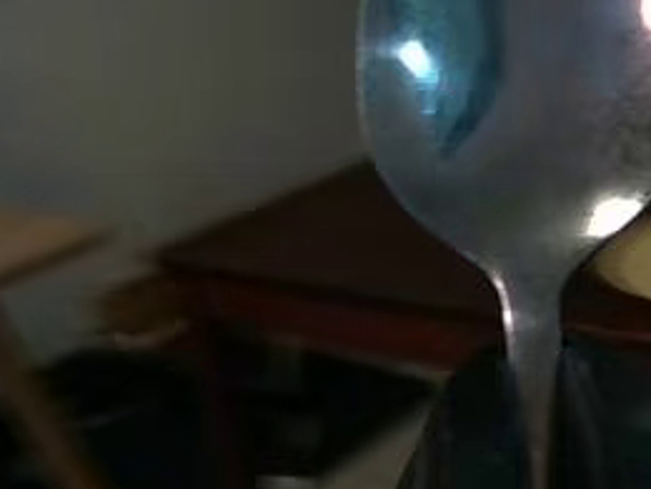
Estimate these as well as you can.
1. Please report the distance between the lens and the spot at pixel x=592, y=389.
8.6 cm.
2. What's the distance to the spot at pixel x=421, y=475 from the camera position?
8.4 cm.
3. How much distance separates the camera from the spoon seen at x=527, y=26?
11.3 cm.
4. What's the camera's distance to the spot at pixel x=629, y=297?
73.7 cm.
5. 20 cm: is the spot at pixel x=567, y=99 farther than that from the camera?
No.
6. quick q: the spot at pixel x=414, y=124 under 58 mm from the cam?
No.
